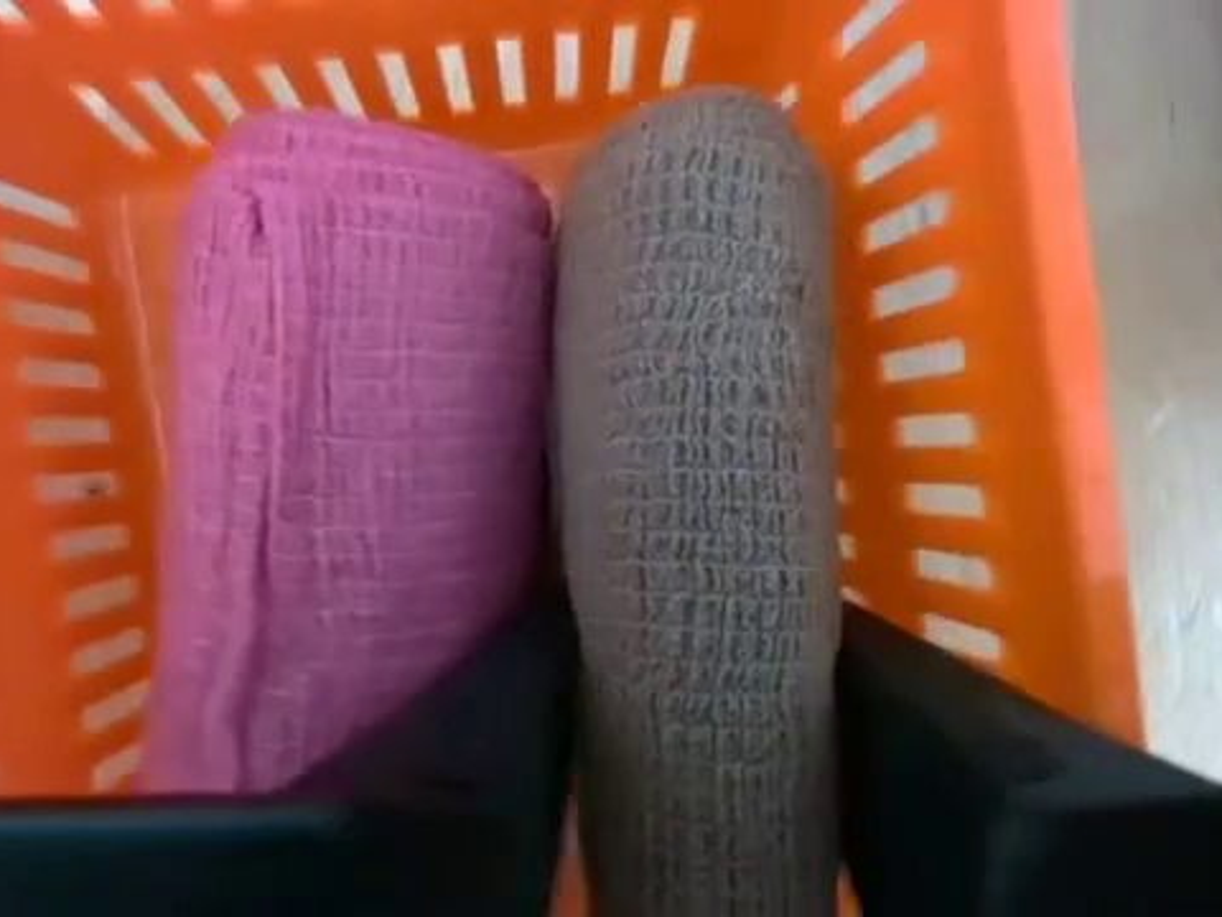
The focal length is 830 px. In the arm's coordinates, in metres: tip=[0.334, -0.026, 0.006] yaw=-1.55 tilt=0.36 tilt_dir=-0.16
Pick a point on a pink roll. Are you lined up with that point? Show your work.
Pink roll: pixel (347, 436)
Spot straight below the gripper: (681, 610)
Offset right in the image ≈ -0.039 m
Offset up in the image ≈ 0.022 m
Image right, in the arm's axes = (cos(yaw), sin(yaw)) = (cos(-1.55), sin(-1.55)) = (0.021, -1.000)
Image up, in the arm's axes = (-sin(yaw), cos(yaw)) = (1.000, 0.021)
Move = offset right · image right + offset up · image up = -0.039 · (0.021, -1.000) + 0.022 · (1.000, 0.021) = (0.021, 0.039) m
Target = tip + move = (0.334, -0.026) + (0.021, 0.039) = (0.355, 0.013) m
Length of the move = √(0.021² + 0.039²) = 0.044 m
Lined up (within 0.02 m)? 0.044 ≥ 0.02, so no
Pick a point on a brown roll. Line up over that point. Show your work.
Brown roll: pixel (693, 406)
Spot straight below the gripper: (681, 610)
Offset right in the image ≈ -0.003 m
Offset up in the image ≈ 0.025 m
Image right, in the arm's axes = (cos(yaw), sin(yaw)) = (cos(-1.55), sin(-1.55)) = (0.021, -1.000)
Image up, in the arm's axes = (-sin(yaw), cos(yaw)) = (1.000, 0.021)
Move = offset right · image right + offset up · image up = -0.003 · (0.021, -1.000) + 0.025 · (1.000, 0.021) = (0.025, 0.004) m
Target = tip + move = (0.334, -0.026) + (0.025, 0.004) = (0.359, -0.022) m
Length of the move = √(0.025² + 0.004²) = 0.025 m
Lined up before moving (within 0.02 m)? 0.025 ≥ 0.02, so no
